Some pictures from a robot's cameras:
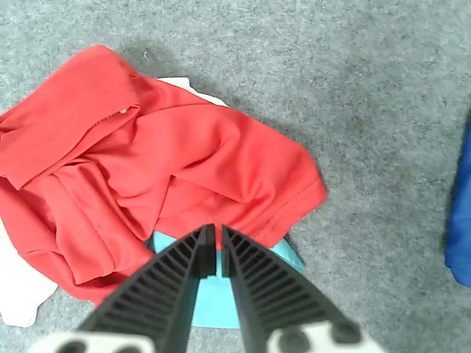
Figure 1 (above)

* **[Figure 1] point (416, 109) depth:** 27.6 cm
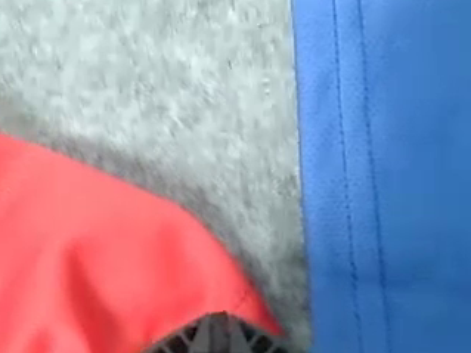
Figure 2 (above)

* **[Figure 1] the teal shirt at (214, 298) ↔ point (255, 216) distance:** 7.4 cm
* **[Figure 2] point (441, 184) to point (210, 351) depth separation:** 4.7 cm
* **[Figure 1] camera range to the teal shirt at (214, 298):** 26.7 cm
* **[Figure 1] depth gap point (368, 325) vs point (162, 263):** 16.6 cm
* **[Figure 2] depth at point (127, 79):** 20.1 cm
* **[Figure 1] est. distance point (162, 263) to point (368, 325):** 23.1 cm
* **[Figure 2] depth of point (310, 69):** 17.9 cm
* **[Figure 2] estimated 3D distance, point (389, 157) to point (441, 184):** 1.4 cm
